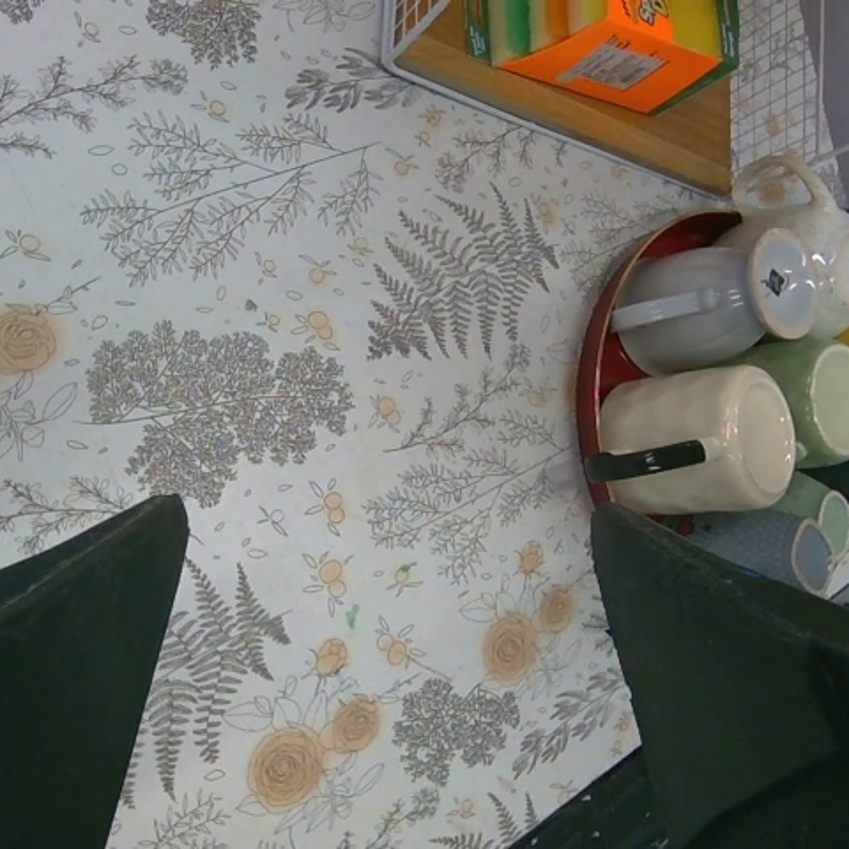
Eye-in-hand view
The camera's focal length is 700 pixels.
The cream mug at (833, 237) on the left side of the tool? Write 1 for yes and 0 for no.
0
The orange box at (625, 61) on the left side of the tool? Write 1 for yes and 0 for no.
0
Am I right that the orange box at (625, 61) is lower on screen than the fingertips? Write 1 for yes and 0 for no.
0.
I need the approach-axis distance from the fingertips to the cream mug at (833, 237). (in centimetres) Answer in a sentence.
The forward distance from the fingertips along the approach axis to the cream mug at (833, 237) is 29.7 cm.
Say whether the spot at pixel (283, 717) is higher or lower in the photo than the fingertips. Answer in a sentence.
In the photo, the spot at pixel (283, 717) appears lower than the fingertips.
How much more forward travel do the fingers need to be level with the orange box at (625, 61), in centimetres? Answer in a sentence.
In the gripper's forward direction, the gap from the tips to the orange box at (625, 61) measures 35.3 cm.
